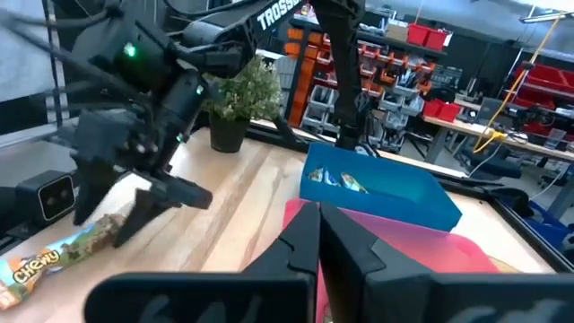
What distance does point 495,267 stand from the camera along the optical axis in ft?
1.078

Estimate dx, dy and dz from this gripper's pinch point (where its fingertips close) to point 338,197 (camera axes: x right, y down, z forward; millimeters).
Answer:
(64, 34, 328)

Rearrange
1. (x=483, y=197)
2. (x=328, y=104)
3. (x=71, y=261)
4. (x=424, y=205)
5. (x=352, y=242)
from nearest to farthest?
(x=352, y=242)
(x=71, y=261)
(x=424, y=205)
(x=483, y=197)
(x=328, y=104)

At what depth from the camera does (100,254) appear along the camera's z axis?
307mm

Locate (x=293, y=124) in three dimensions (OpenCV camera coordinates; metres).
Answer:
(0.046, -0.349, 2.626)

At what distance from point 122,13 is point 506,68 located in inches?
178.98

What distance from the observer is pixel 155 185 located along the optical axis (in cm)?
30.0

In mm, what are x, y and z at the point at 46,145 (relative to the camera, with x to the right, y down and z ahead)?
(-1707, -122, 2027)

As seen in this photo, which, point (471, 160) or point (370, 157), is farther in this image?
point (471, 160)

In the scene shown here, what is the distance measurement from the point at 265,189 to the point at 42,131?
2430mm

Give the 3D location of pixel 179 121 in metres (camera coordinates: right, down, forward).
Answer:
(-0.120, -0.046, 0.320)

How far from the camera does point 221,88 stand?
0.513 metres

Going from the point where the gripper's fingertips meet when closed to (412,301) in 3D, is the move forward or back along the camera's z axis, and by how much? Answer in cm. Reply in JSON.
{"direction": "back", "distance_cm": 6.9}

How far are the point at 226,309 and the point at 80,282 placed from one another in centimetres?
31.8

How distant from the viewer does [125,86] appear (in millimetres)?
281

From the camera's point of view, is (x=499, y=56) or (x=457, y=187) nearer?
(x=457, y=187)

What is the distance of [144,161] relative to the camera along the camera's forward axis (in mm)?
301

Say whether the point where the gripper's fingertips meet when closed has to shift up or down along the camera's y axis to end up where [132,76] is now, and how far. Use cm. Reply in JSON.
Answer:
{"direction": "up", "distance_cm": 10.1}

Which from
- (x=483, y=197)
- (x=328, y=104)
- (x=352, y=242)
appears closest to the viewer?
(x=352, y=242)

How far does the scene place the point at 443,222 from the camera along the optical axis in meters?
0.437

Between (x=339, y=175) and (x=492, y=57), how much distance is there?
13.508ft

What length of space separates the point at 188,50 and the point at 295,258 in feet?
0.976

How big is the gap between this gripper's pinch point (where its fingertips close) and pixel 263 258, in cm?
4.8

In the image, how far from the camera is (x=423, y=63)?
200.9 centimetres

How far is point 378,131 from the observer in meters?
2.231

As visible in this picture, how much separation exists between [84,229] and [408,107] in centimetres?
210.2

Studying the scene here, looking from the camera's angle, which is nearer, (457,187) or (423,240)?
(423,240)
